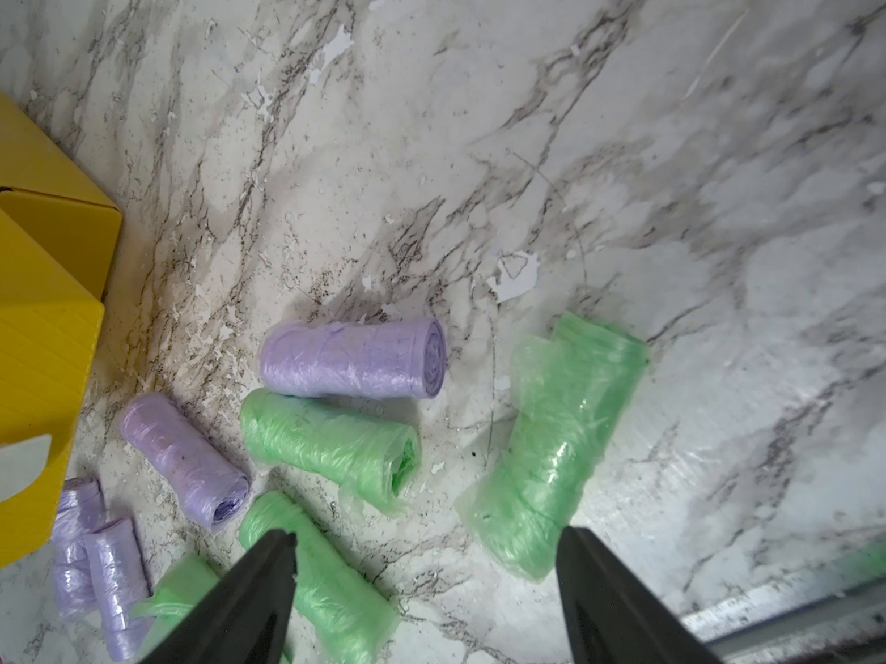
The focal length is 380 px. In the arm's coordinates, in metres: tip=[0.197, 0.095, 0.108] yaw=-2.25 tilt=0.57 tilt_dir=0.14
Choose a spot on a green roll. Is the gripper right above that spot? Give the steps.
Green roll: at (578, 371)
Where the gripper would land: (508, 429)
Gap right in the picture ≈ 0.032 m
Gap up in the picture ≈ 0.035 m
Picture right, in the arm's axes = (cos(yaw), sin(yaw)) = (cos(-2.25), sin(-2.25)) = (-0.628, -0.778)
Picture up, in the arm's axes = (-sin(yaw), cos(yaw)) = (0.778, -0.628)
Move = gap right × picture right + gap up × picture up = 0.032 × (-0.628, -0.778) + 0.035 × (0.778, -0.628) = (0.007, -0.047) m
New position = tip + move = (0.197, 0.095) + (0.007, -0.047) = (0.204, 0.048) m
Length of the move = √(0.007² + (-0.047)²) = 0.048 m
Lined up (within 0.02 m)? 0.048 ≥ 0.02, so no
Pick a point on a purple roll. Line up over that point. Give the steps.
Purple roll: at (389, 360)
Where the gripper would land: (508, 429)
Gap right in the picture ≈ -0.048 m
Gap up in the picture ≈ 0.034 m
Picture right, in the arm's axes = (cos(yaw), sin(yaw)) = (cos(-2.25), sin(-2.25)) = (-0.628, -0.778)
Picture up, in the arm's axes = (-sin(yaw), cos(yaw)) = (0.778, -0.628)
Move = gap right × picture right + gap up × picture up = -0.048 × (-0.628, -0.778) + 0.034 × (0.778, -0.628) = (0.057, 0.016) m
New position = tip + move = (0.197, 0.095) + (0.057, 0.016) = (0.254, 0.111) m
Length of the move = √(0.057² + 0.016²) = 0.059 m
Lined up already (within 0.02 m)? 0.059 ≥ 0.02, so no
